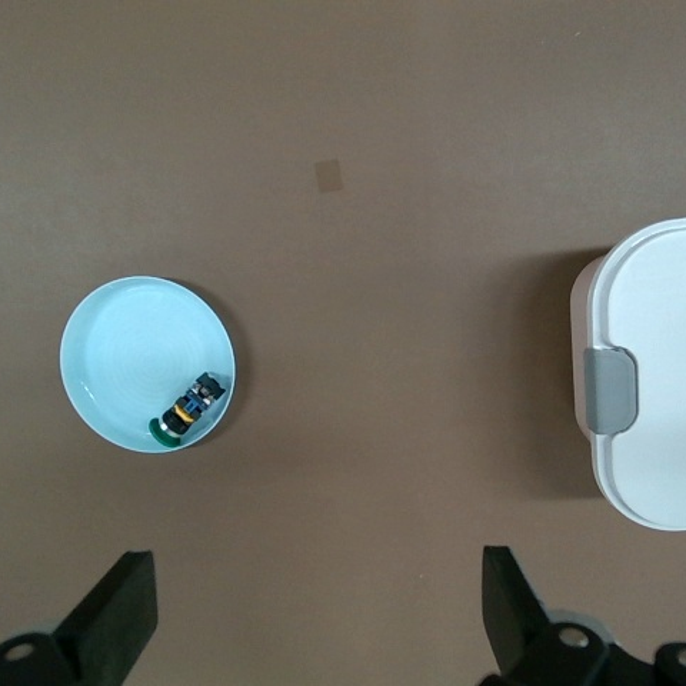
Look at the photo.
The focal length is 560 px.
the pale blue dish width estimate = 186 millimetres
